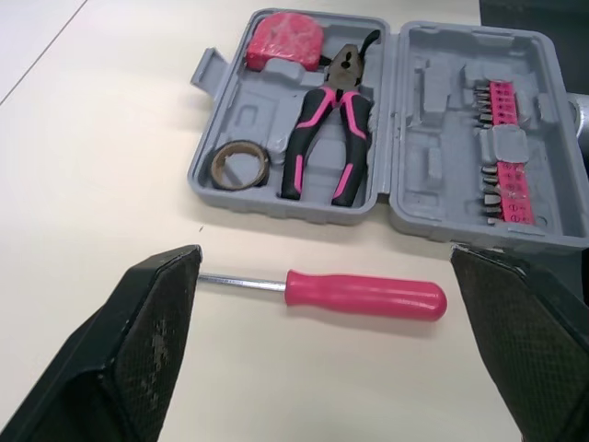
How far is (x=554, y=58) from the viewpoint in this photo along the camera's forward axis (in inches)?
10.53

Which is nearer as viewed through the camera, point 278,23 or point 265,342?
point 265,342

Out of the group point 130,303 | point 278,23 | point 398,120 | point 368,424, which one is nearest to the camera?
point 130,303

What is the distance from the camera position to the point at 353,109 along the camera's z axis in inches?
9.97

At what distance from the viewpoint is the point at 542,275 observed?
0.070 metres

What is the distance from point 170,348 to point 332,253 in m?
0.154

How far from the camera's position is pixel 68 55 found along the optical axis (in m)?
0.322

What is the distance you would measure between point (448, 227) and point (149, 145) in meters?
0.213

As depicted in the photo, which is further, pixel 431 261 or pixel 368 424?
pixel 431 261

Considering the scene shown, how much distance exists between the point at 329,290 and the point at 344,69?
0.589ft

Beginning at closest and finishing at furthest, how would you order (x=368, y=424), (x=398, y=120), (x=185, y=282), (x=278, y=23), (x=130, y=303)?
(x=130, y=303) → (x=185, y=282) → (x=368, y=424) → (x=398, y=120) → (x=278, y=23)

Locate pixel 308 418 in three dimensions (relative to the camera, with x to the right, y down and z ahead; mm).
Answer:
(6, 98, 178)

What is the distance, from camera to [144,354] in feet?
0.207

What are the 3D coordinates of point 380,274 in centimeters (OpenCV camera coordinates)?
(5.0, 3.2, 21.4)

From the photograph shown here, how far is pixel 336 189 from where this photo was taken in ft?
0.739

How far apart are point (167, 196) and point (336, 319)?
137 mm

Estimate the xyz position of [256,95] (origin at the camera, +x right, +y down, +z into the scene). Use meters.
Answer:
(-0.031, -0.097, 0.276)

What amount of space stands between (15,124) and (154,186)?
0.141m

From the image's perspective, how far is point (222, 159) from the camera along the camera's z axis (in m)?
0.245

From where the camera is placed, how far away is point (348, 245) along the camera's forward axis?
0.224m

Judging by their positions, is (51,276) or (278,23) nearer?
(51,276)

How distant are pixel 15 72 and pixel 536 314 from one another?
1.356ft

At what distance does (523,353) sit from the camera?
70 mm
